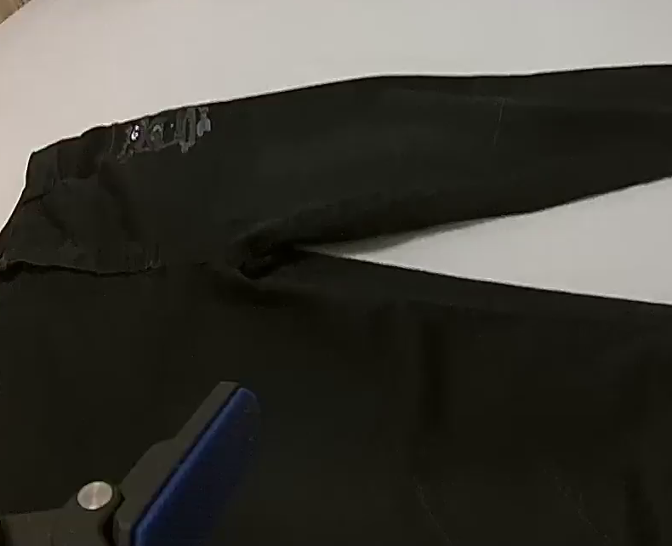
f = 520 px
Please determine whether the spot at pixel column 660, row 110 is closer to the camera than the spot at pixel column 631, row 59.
Yes.
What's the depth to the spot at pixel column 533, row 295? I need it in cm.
32.3 cm.
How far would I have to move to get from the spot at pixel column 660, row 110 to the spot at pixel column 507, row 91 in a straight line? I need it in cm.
15.6 cm.
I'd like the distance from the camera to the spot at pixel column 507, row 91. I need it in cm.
48.3 cm.
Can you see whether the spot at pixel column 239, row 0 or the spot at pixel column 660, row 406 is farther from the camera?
The spot at pixel column 239, row 0.
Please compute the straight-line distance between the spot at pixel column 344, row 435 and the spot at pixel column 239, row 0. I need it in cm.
77.9 cm.
